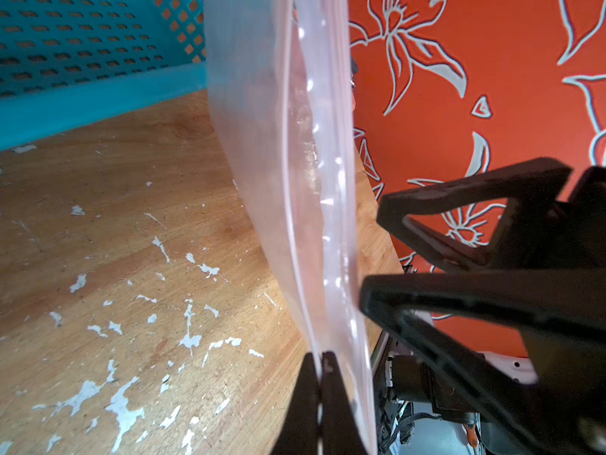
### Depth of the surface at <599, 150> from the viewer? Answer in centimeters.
I'd say 42.0 cm.

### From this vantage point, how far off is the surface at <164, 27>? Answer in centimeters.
About 25.3 cm from the camera.

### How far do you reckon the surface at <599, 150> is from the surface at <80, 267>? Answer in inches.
29.0 in

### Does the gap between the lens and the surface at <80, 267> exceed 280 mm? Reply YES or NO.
NO

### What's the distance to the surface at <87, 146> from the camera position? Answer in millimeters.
About 190 mm.

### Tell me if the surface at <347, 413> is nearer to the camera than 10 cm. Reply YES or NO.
YES

